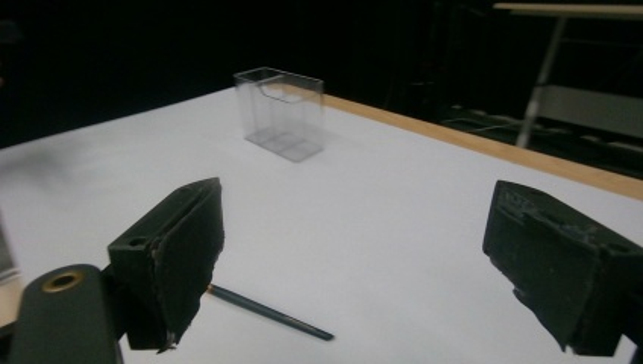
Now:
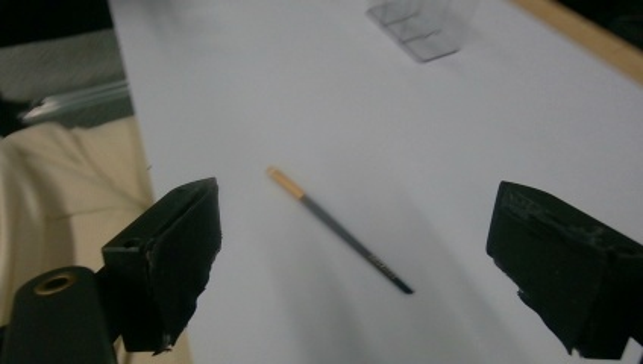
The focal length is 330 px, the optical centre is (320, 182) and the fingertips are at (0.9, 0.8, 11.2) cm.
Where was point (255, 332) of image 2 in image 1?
out of view
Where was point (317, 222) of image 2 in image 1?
[229, 306]
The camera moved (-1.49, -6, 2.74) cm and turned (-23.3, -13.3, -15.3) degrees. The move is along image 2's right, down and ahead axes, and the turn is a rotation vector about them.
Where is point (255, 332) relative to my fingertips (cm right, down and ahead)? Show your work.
Same point in image 1: out of view, so can't triangulate
Depth ~ 21.4 cm
Right of the camera = (x - centre x) * depth / focal length = (255 - 320) * 21.4 / 330 = -4.2 cm
Down from the camera = (y - centre y) * depth / focal length = (332 - 182) * 21.4 / 330 = 9.7 cm
Offset = (right, down, depth) - fingertips = (-4.2, 9.7, 21.4) - (0.9, 0.8, 11.2) = (-5.1, 8.9, 10.2) cm
Would closing now pinch that exact spot? no
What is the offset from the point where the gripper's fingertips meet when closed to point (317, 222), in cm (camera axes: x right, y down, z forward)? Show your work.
Same point in image 1: (229, 306)
Lens distortion: small
Corrected for the turn = (229, 306) rotated by (23.3, 13.3, 15.3) degrees = (301, 150)
Shift in y = 150 - 222 = -72 px
Pixels from centre = 150 - 182 = -32 px
Depth = (focal length * move down - pixels from centre * move ahead) / shift = (330 * (-6) - (-32) * 2.74) / (-72) = (-1980 - (-87.68)) / (-72) = -1892.32 / (-72) = 26.3 cm
Right of the camera = (x - centre x) * depth / focal length = (317 - 320) * 26.3 / 330 = -0.2 cm
Down from the camera = (y - centre y) * depth / focal length = (222 - 182) * 26.3 / 330 = 3.2 cm
Offset = (right, down, depth) - fingertips = (-0.2, 3.2, 26.3) - (0.9, 0.8, 11.2) = (-1.1, 2.4, 15.1) cm
Would closing now pinch that exact spot? no
